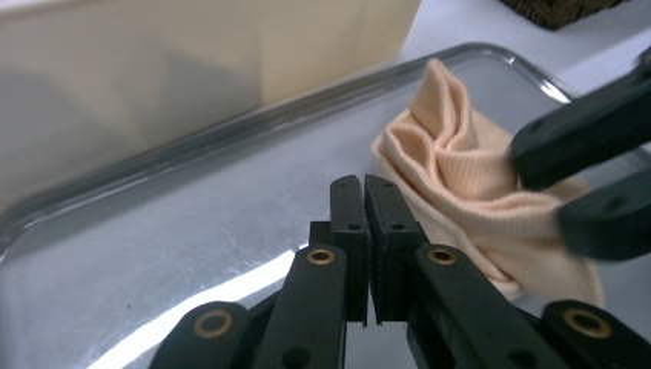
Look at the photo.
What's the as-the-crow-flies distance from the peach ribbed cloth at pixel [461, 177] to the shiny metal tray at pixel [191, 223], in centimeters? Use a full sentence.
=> The estimated distance from the shiny metal tray at pixel [191, 223] to the peach ribbed cloth at pixel [461, 177] is 10.6 cm.
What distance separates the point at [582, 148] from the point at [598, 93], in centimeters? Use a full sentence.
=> From the point at [582, 148] to the point at [598, 93] it is 1.7 cm.
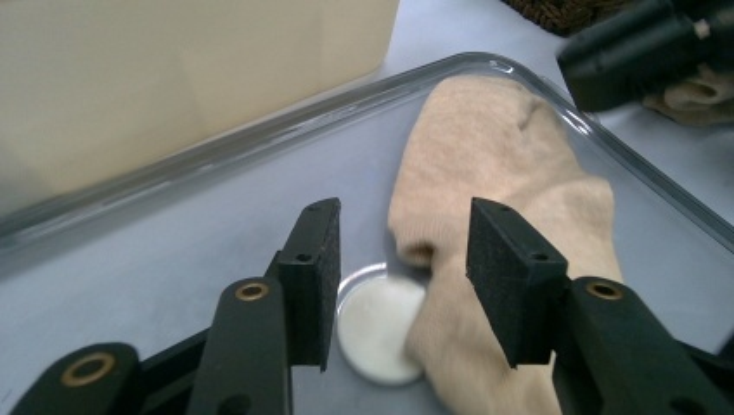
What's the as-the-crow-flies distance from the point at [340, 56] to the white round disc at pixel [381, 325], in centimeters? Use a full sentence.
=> The estimated distance from the white round disc at pixel [381, 325] to the point at [340, 56] is 12.3 cm.
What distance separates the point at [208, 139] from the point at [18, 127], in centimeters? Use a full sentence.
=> From the point at [208, 139] to the point at [18, 127] it is 6.2 cm.
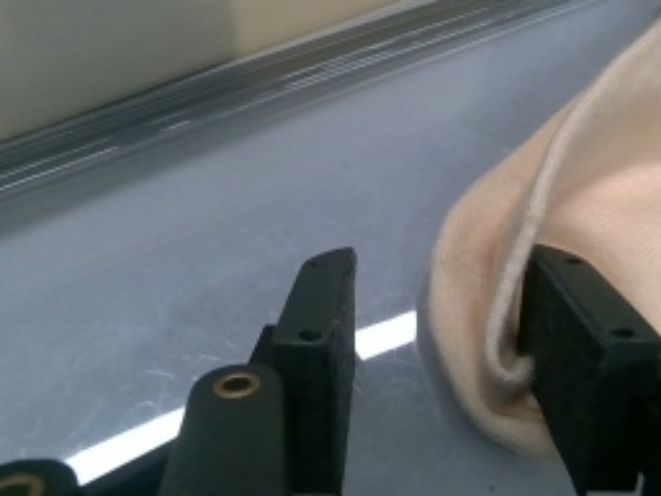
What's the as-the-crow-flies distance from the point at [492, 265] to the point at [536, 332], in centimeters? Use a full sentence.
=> The estimated distance from the point at [536, 332] to the point at [492, 265] is 1.5 cm.
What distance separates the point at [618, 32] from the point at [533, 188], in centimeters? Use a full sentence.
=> From the point at [618, 32] to the point at [533, 188] it is 10.8 cm.
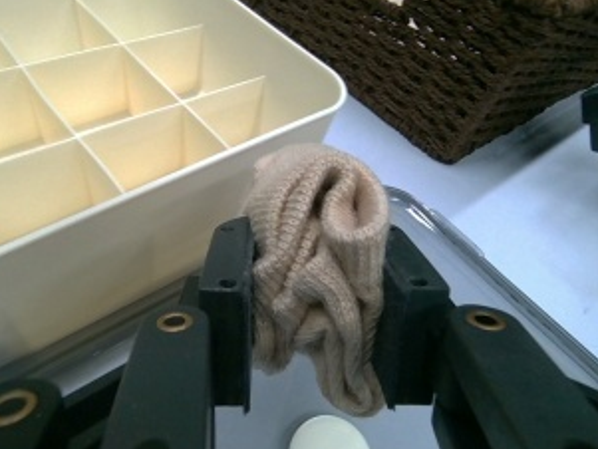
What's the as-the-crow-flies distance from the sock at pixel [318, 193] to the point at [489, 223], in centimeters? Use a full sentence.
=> The estimated distance from the point at [489, 223] to the sock at pixel [318, 193] is 23.0 cm.
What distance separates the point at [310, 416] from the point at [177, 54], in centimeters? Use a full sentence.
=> From the point at [310, 416] to the point at [177, 54] it is 22.7 cm.
